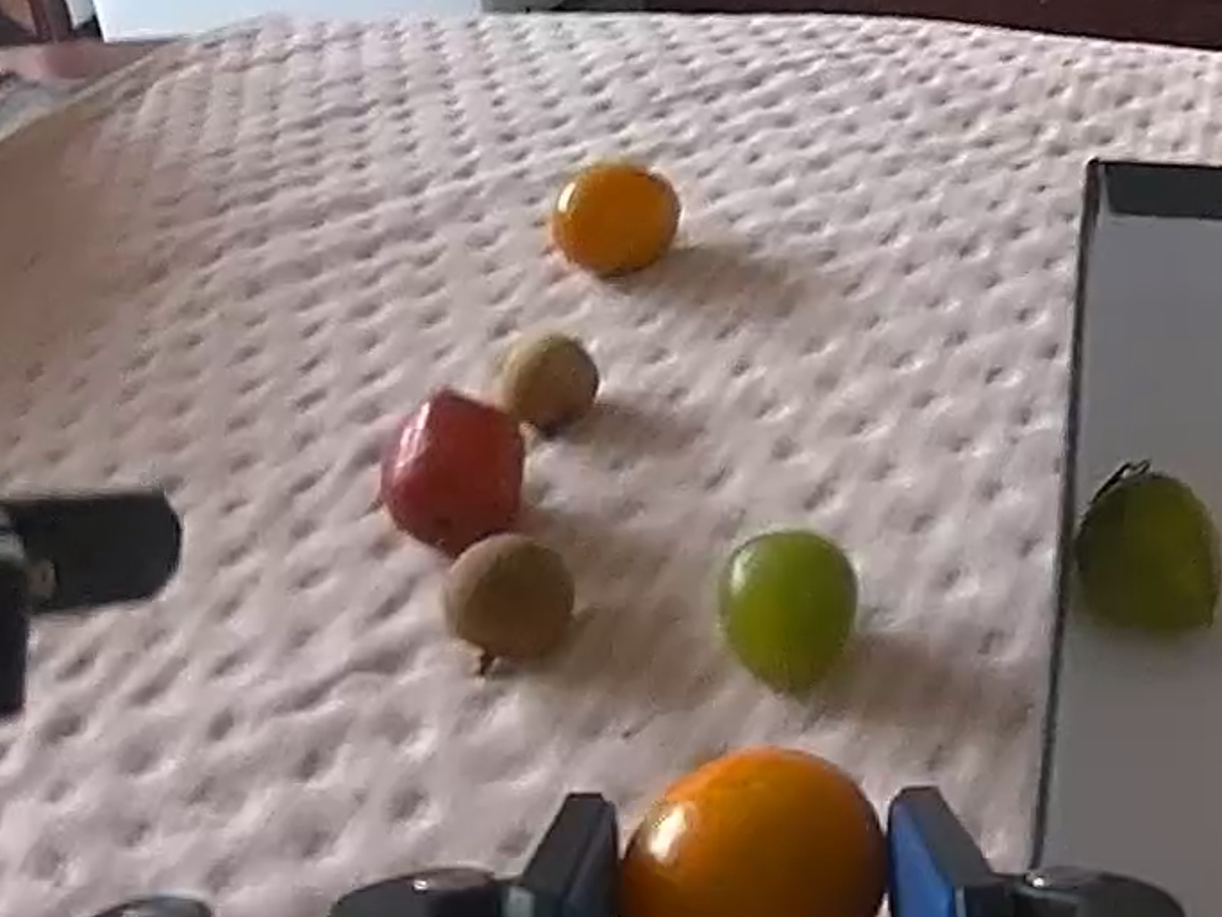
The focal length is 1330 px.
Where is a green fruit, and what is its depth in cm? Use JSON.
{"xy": [786, 608], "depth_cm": 24.9}
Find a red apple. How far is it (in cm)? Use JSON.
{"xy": [454, 467], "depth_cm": 28.7}
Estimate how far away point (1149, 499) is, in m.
0.248
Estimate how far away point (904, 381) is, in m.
0.335
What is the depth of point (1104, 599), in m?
0.250
